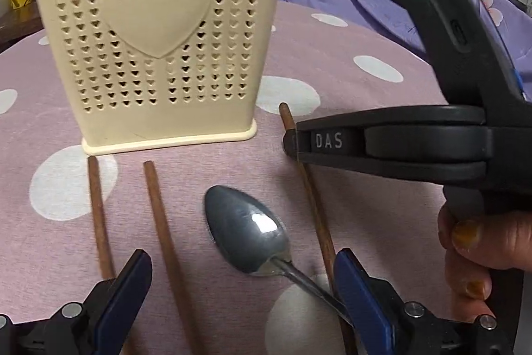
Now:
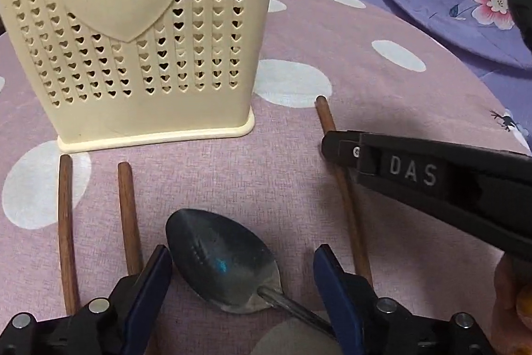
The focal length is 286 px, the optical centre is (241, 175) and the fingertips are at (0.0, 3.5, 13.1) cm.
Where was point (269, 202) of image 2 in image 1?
[274, 191]
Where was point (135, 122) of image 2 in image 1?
[157, 127]
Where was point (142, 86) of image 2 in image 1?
[166, 96]
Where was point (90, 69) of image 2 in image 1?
[123, 80]
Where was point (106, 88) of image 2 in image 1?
[134, 97]
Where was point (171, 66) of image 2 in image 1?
[192, 80]
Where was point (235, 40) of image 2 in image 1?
[244, 59]
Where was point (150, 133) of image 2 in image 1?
[169, 137]
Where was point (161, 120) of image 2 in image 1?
[179, 126]
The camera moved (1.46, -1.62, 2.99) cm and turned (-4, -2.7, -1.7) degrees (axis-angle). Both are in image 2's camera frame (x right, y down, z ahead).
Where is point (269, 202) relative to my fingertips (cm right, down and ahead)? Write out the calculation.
In image 1: (274, 191)
Lens distortion: small
With the camera's turn undone = (274, 191) rotated by (4, 2.7, 1.7) degrees = (287, 172)
Shift in y = 172 - 202 = -30 px
Pixels from centre = 172 - 175 = -3 px
Depth = (focal length · move down - pixels from centre · move ahead) / shift = (286 · (-1.62) - (-3) · 2.99) / (-30) = (-463.32 - (-8.97)) / (-30) = -454.35 / (-30) = 15.1 cm
Right of the camera = (x - centre x) · depth / focal length = (269 - 241) · 15.1 / 286 = 1.5 cm
Down from the camera = (y - centre y) · depth / focal length = (202 - 175) · 15.1 / 286 = 1.4 cm
Offset = (right, down, depth) - fingertips = (1.5, 1.4, 15.1) - (0.0, 3.5, 13.1) = (1.5, -2.1, 2.0) cm
Between the fingers? no
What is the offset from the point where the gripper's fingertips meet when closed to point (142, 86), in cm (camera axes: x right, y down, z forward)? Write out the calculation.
In image 1: (166, 96)
Lens distortion: too large to triangulate
Depth by eye ≈ 13.8 cm
Right of the camera ≈ -5.2 cm
Down from the camera ≈ -4.7 cm
Offset = (right, down, depth) - fingertips = (-5.2, -4.7, 13.8) - (0.0, 3.5, 13.1) = (-5.2, -8.2, 0.7) cm
Between the fingers? no
